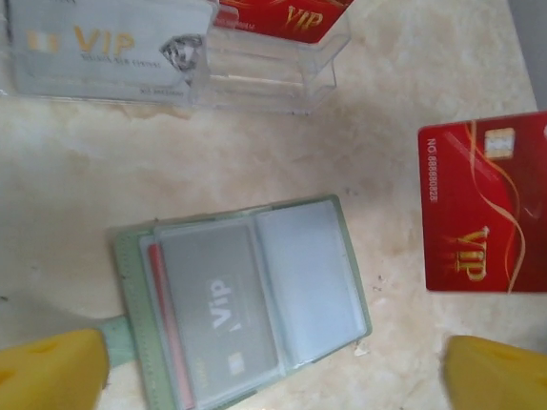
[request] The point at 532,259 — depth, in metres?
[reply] 0.146 metres
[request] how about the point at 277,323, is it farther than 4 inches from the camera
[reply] Yes
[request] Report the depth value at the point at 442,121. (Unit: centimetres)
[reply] 39.7 centimetres
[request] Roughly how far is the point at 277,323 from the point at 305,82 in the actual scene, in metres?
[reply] 0.180 metres
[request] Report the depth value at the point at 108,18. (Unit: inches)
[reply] 6.7 inches
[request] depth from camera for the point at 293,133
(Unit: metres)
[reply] 0.274 metres
